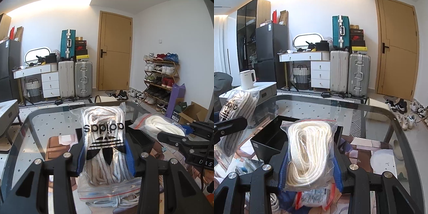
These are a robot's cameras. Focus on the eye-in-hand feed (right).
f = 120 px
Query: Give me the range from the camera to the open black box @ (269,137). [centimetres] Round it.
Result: 27 centimetres
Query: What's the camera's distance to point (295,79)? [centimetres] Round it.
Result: 228 centimetres
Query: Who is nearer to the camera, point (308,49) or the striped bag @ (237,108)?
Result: The striped bag @ (237,108)
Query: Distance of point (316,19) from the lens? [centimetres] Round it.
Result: 192 centimetres
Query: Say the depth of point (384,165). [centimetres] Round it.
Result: 24 centimetres
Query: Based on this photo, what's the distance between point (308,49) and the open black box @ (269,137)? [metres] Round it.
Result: 1.99 metres
